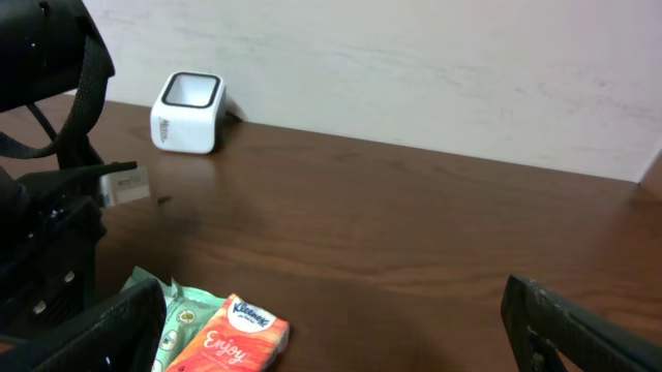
[request] From the camera's view, which way, left or right, would the gripper need to slide to meet the small orange tissue packet at pixel <240, 341>?
[reply] Left.
[request] Which of the gripper's sides, right or left, faces away from the pale teal foil packet at pixel <191, 304> from the wrist camera's view?
[reply] Right.
[request] A stop to keep the small orange tissue packet at pixel <240, 341> from being shoved away by the gripper should go on which side of the small orange tissue packet at pixel <240, 341>, right or left, in the camera's view?
[reply] Left.
